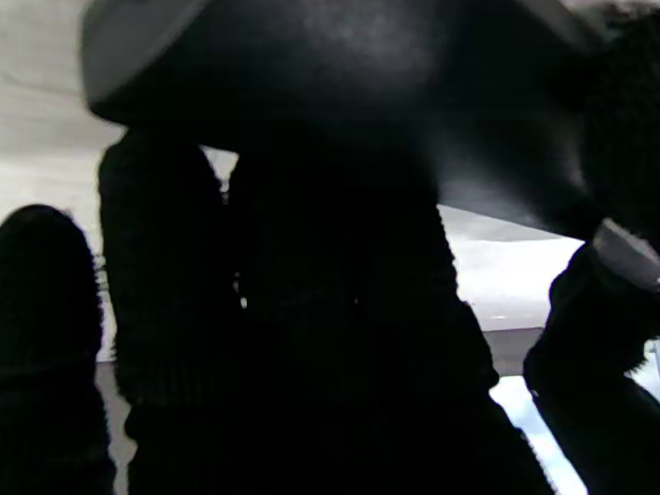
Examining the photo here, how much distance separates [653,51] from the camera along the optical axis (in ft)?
0.217

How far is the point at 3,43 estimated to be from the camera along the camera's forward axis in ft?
0.220

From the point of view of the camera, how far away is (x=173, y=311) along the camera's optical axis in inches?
3.27

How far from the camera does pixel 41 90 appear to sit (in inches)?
3.06

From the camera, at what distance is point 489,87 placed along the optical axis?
7.4 centimetres

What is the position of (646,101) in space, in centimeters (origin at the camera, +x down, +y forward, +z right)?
(-1.7, 6.5, 3.7)

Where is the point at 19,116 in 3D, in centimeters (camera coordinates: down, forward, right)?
(-1.9, 8.3, -4.4)

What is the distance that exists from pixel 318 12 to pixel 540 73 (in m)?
0.033

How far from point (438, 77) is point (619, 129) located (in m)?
0.023

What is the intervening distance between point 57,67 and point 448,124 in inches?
2.05

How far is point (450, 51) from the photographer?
0.065 meters

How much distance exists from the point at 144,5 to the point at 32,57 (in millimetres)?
23

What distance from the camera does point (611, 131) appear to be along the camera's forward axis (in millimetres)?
67

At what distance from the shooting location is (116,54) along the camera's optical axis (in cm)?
6.1

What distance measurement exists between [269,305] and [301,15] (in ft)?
0.156

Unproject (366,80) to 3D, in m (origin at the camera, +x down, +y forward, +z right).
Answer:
(-0.020, 0.068, 0.004)

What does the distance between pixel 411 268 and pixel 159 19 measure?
2.35 inches

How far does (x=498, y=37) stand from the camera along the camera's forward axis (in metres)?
0.064
